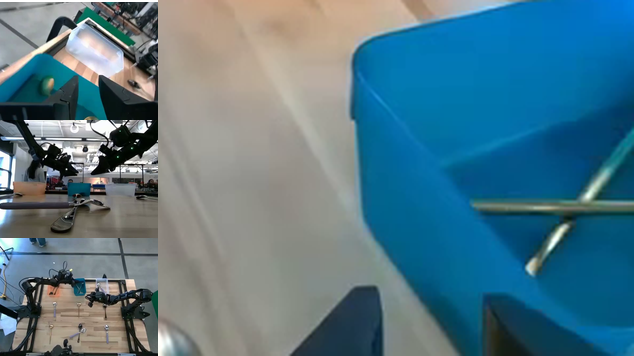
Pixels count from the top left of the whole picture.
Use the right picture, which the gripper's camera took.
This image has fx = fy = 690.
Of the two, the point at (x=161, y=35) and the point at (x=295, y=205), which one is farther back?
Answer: point at (x=161, y=35)
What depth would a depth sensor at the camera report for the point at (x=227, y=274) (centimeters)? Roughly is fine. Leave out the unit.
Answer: 24
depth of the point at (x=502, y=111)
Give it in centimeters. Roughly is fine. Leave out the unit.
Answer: 29
